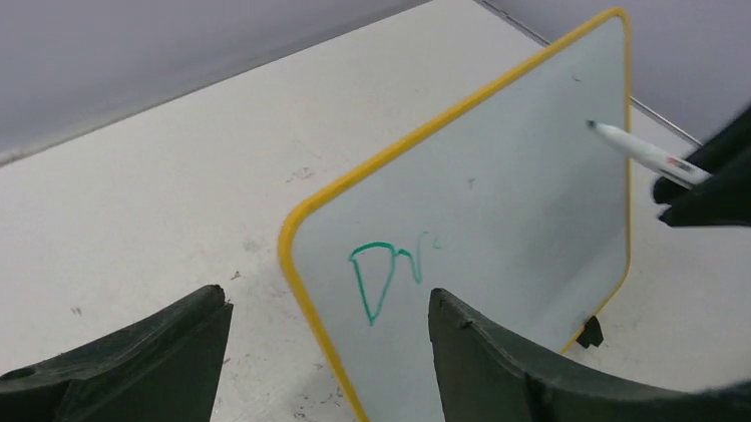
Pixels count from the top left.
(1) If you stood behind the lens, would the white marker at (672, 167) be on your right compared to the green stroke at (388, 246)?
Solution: yes
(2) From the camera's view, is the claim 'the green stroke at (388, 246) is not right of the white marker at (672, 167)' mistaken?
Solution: no
